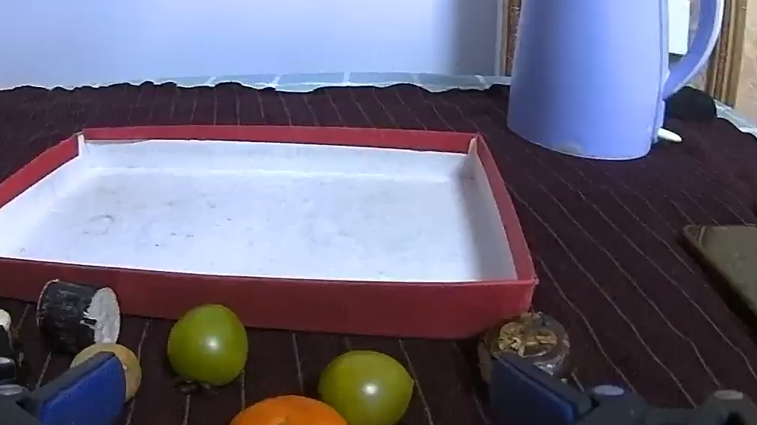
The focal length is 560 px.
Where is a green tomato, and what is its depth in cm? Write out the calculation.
Pixel: (363, 385)
Edge pixels: (338, 357), (398, 420)
Apparent size = sqrt((398 - 338)**2 + (420 - 357)**2) = 87 px
Physical size ~ 3.2 cm
Depth = focal length * physical size / apparent size = 560 * 3.2 / 87 = 20.6 cm
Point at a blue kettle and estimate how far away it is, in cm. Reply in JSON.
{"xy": [591, 73], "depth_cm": 42.5}
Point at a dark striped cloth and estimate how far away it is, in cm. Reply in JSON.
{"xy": [645, 318], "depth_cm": 24.5}
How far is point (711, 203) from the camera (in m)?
0.355
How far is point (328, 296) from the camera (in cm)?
23.8
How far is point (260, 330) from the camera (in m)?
0.259
